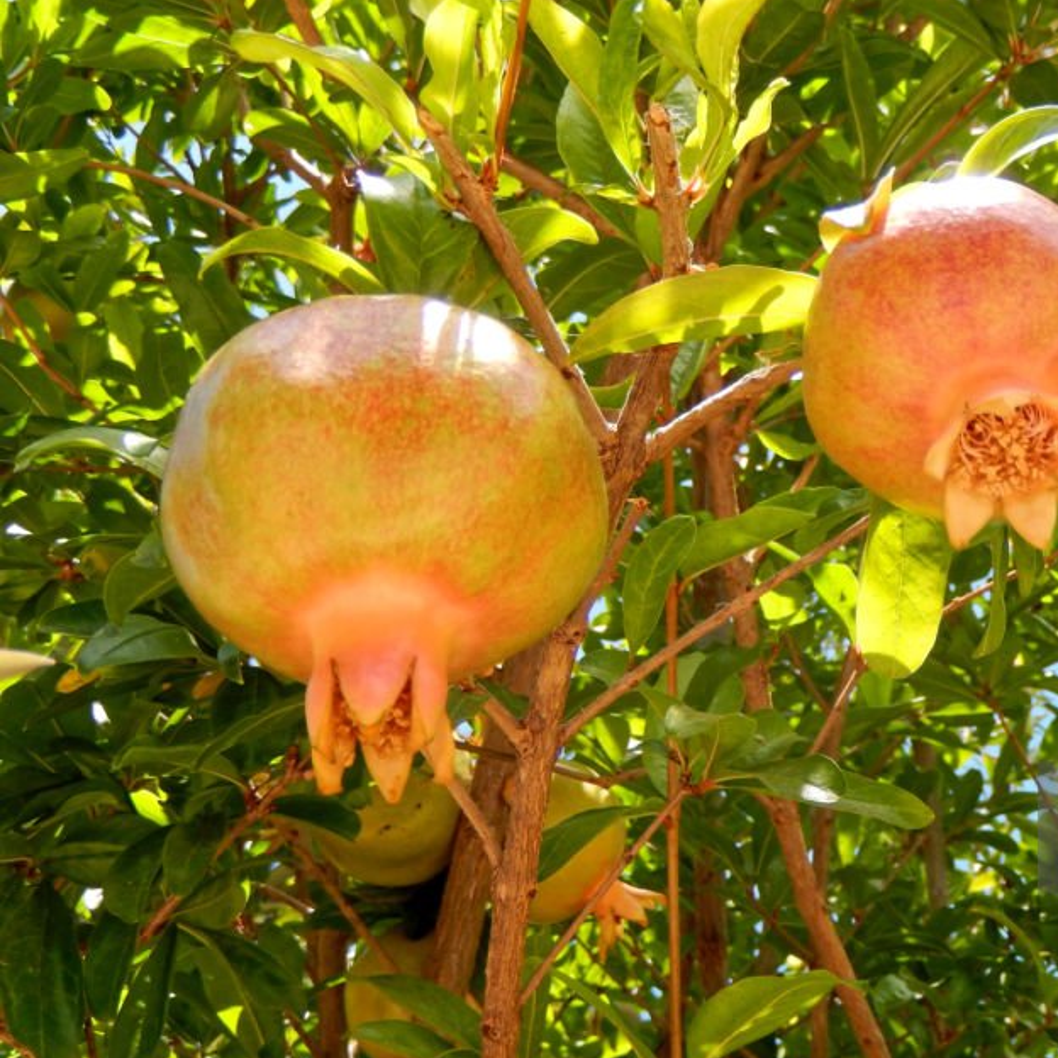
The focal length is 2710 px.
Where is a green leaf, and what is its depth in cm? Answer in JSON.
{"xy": [701, 311], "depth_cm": 57.5}
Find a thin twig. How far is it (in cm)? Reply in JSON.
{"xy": [511, 268], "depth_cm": 58.6}
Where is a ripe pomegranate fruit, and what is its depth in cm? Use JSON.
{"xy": [380, 514], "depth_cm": 50.7}
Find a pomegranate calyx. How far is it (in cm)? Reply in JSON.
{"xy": [1014, 463], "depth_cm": 55.6}
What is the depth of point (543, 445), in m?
0.525
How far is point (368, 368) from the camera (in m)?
0.514
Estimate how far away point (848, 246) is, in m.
0.549
